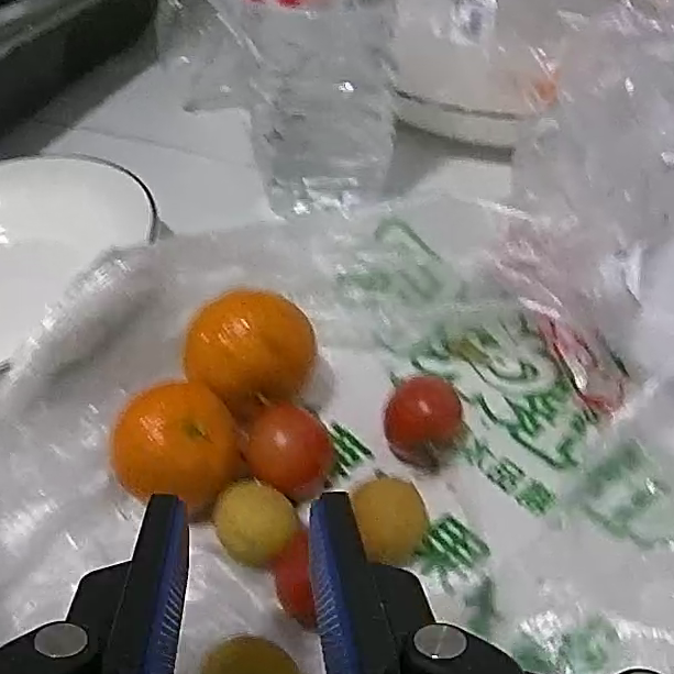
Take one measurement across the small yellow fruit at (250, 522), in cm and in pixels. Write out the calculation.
Physical size ≈ 2.3 cm
Endpoints: (224, 549), (281, 492)
Size in pixels = √((281 − 224)² + (549 − 492)²) = 81 px
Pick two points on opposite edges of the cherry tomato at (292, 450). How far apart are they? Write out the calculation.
Physical size ≈ 2.7 cm
Endpoints: (251, 428), (328, 470)
Size in pixels = √((328 − 251)² + (470 − 428)²) = 88 px
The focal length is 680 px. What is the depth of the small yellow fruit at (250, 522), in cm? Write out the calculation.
Depth = focal length × physical size / size in pixels = 680 × 2.3 / 81 = 19.3 cm
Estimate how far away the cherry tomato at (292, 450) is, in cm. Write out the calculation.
Depth = focal length × physical size / size in pixels = 680 × 2.7 / 88 = 20.9 cm
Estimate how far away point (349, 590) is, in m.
0.09
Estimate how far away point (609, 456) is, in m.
0.20
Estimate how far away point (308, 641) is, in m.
0.17
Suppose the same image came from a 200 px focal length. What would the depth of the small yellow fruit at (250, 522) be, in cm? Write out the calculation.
Depth = focal length × physical size / size in pixels = 200 × 2.3 / 81 = 5.7 cm
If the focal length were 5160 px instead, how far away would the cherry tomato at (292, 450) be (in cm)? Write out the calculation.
Depth = focal length × physical size / size in pixels = 5160 × 2.7 / 88 = 158.3 cm
